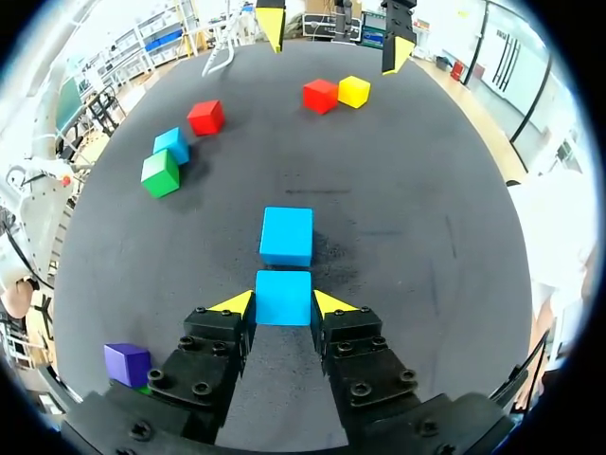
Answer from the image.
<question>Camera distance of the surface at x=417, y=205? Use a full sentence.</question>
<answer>The picture puts the surface at x=417, y=205 at a depth of 152 mm.</answer>
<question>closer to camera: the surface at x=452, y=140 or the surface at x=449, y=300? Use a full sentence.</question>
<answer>Of the surface at x=449, y=300 and the surface at x=452, y=140, the one nearer the lens is the surface at x=449, y=300.</answer>
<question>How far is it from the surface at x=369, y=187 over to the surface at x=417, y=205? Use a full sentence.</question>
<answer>The distance from the surface at x=369, y=187 to the surface at x=417, y=205 is 48 mm.</answer>
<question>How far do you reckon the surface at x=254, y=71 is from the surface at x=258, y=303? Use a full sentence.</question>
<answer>The Euclidean distance from the surface at x=254, y=71 to the surface at x=258, y=303 measures 357 mm.</answer>
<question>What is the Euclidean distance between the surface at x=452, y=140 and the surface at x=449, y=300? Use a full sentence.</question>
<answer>The vector from the surface at x=452, y=140 to the surface at x=449, y=300 has a length of 211 mm.</answer>
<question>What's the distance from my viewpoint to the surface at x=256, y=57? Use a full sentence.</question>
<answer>Along the camera's viewing axis, the surface at x=256, y=57 is 314 mm out.</answer>
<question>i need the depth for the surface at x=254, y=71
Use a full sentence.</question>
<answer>The surface at x=254, y=71 appears at a camera distance of 276 mm.</answer>
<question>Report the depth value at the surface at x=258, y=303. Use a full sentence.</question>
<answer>The camera is separated from the surface at x=258, y=303 by 97 mm.</answer>
